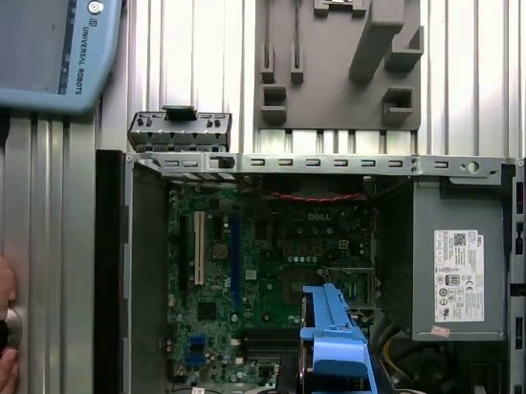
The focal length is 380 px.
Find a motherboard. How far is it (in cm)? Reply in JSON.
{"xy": [245, 251], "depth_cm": 45.4}
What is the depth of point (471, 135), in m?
0.48
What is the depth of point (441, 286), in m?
0.32
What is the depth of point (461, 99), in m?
0.48
